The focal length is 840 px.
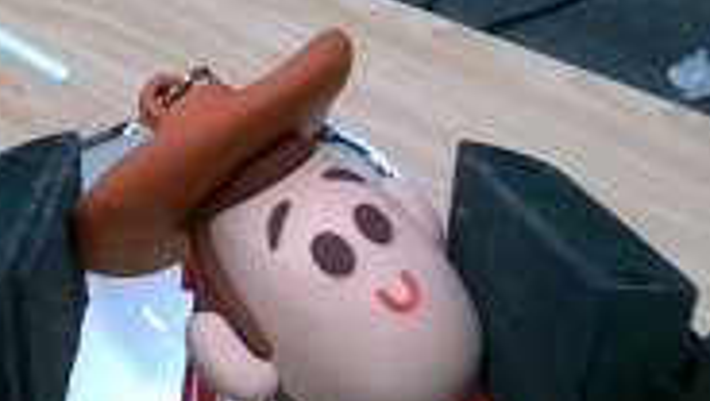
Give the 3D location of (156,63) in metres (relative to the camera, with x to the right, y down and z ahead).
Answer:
(-0.108, -0.074, 0.443)

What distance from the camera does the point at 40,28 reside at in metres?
0.465

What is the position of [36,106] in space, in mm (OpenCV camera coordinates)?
(-167, -50, 421)

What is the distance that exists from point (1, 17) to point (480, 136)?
0.287 metres

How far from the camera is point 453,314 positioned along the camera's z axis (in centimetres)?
9.2

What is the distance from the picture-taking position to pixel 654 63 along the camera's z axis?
1.461 m

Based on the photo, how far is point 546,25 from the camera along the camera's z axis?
1530 mm

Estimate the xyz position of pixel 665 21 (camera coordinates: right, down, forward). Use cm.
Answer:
(51.8, -30.7, 153.8)

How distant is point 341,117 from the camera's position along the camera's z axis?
41.4cm

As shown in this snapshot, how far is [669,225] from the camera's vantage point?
0.372 metres

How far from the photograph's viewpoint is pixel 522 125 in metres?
0.411

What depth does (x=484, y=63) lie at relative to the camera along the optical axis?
0.441m

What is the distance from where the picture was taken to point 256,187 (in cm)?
9.6
